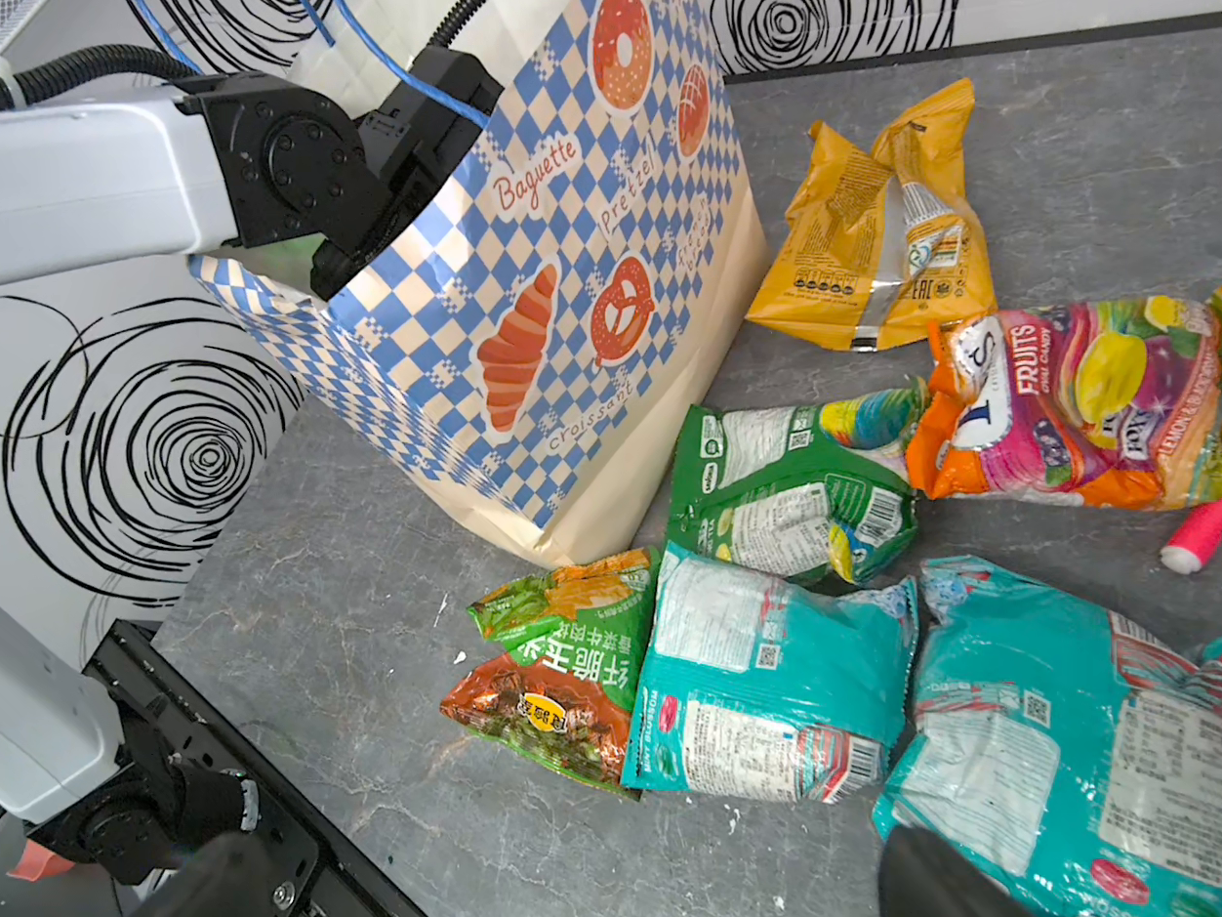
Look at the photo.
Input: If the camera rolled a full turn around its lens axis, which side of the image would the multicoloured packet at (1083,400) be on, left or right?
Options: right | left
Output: right
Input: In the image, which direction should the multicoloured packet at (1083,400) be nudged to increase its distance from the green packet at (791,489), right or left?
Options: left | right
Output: right
